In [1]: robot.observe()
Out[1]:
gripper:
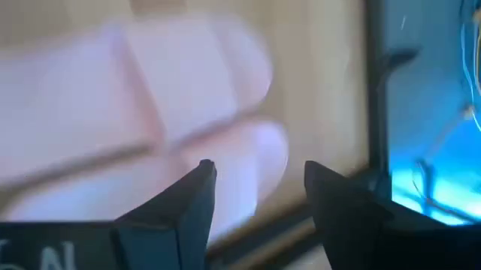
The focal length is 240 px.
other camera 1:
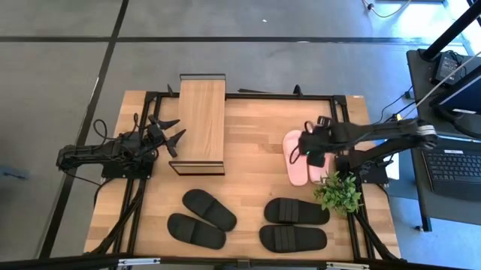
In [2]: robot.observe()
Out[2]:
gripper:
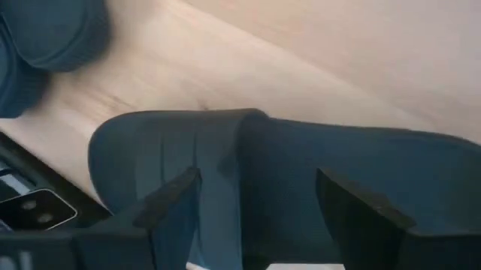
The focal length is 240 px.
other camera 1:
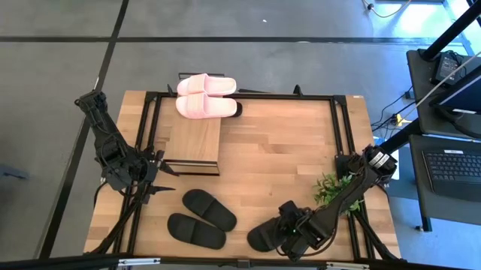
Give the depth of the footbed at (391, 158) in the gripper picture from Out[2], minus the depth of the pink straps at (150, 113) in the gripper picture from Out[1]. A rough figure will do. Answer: -8 centimeters
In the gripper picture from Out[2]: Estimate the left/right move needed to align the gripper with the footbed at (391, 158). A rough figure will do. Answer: 8 centimeters to the right
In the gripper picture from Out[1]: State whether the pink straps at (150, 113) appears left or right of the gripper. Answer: left
